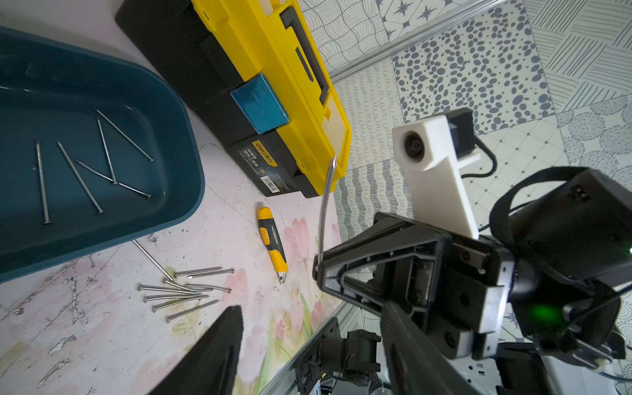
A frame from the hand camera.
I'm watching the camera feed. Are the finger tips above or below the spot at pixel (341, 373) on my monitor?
Above
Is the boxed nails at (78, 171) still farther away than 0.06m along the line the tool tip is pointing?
Yes
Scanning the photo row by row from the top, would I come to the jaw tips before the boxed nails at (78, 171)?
No
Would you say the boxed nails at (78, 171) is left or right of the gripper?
Left
